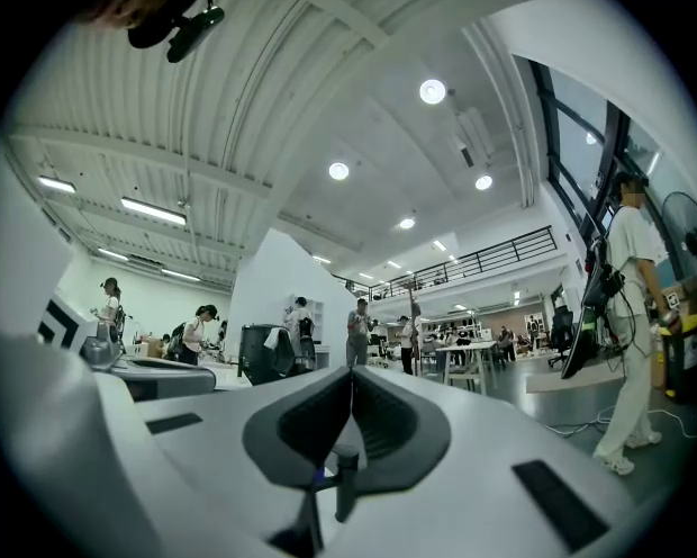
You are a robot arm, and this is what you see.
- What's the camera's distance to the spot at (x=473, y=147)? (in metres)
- 3.187 metres
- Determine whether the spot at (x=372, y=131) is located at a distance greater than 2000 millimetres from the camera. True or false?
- true
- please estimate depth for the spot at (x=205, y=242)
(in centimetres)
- 278.5 centimetres
